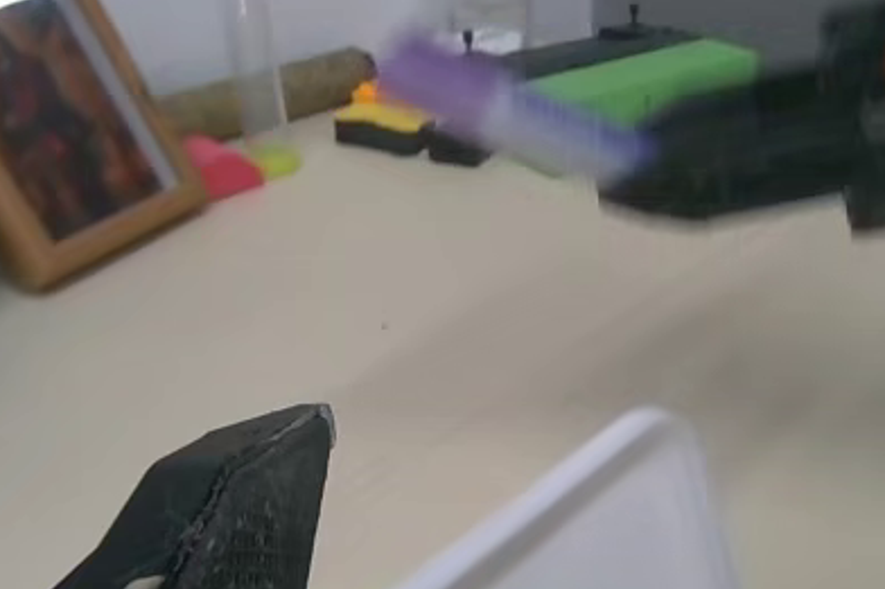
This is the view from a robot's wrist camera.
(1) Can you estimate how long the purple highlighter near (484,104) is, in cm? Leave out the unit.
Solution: 7.7
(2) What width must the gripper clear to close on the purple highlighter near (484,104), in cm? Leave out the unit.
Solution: 2.0
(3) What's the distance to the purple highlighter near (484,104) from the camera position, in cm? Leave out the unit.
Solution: 25.2
